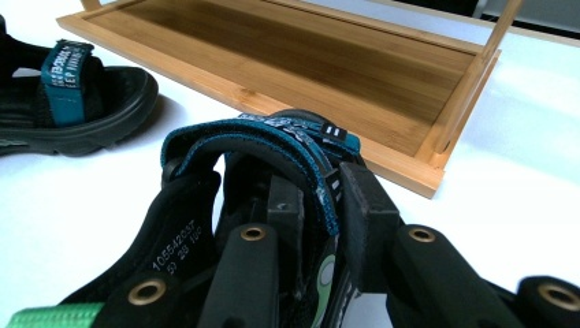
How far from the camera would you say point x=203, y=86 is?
263 mm

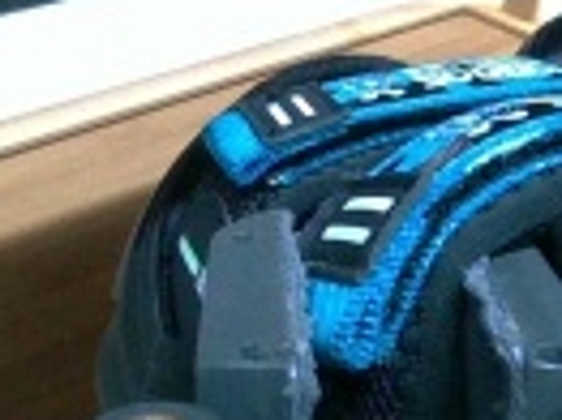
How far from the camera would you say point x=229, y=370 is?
73 mm

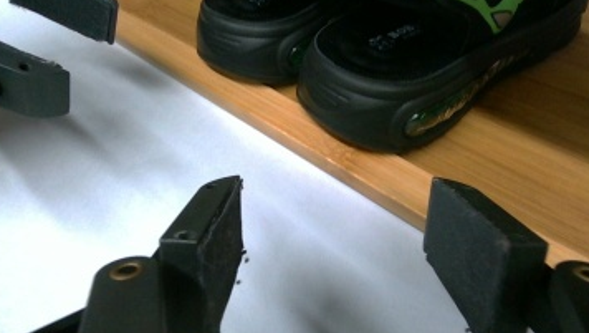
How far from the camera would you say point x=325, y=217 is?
148 mm

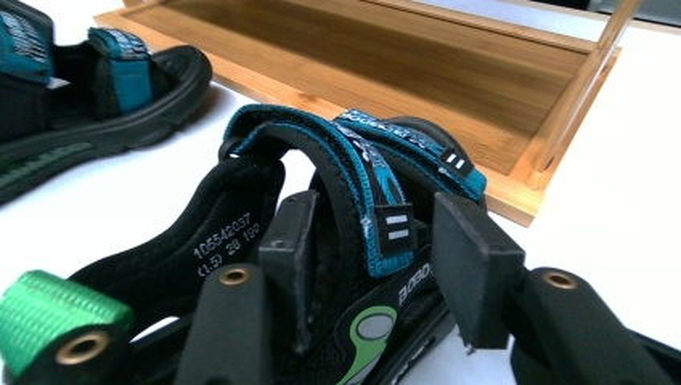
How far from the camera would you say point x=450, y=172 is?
110 mm

